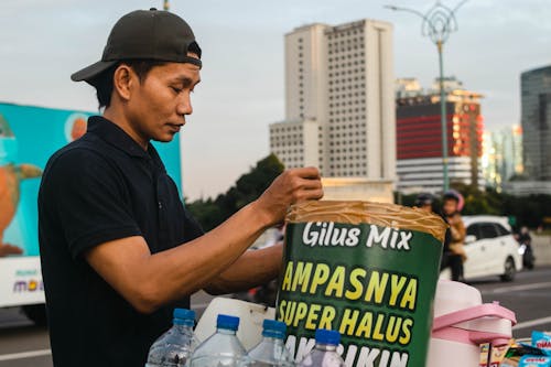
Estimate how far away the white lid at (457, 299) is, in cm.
181.2
